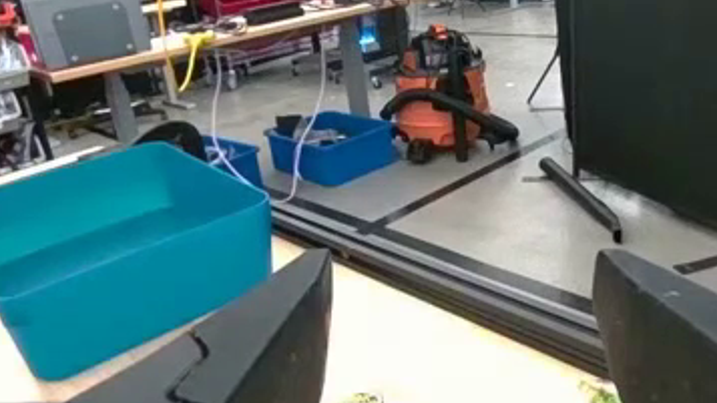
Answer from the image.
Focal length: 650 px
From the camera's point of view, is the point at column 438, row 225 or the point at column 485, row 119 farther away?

The point at column 485, row 119 is further away.

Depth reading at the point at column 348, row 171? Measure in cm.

Estimated at 283 centimeters.

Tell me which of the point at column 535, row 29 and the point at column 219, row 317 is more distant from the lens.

The more distant is the point at column 535, row 29.

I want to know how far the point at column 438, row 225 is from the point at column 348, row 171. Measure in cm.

Estimated: 61 centimeters.

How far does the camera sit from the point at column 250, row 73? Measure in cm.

399 centimeters, roughly.

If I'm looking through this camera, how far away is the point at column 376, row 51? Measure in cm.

380 centimeters.

